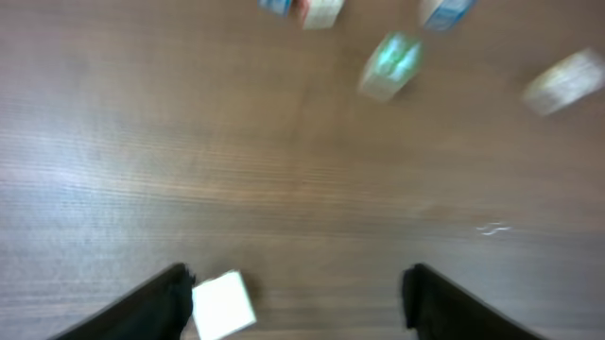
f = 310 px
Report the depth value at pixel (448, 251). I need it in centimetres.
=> Looks like 24.5cm.
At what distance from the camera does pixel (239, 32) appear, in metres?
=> Roughly 0.260m from the viewpoint.
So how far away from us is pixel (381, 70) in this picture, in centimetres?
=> The camera is 24.8cm from pixel (381, 70).
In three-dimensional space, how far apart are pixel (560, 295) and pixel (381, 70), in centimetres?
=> Roughly 24.1cm.
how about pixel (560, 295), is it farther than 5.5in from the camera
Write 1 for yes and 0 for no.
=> 1
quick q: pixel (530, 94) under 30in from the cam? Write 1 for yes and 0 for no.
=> 1
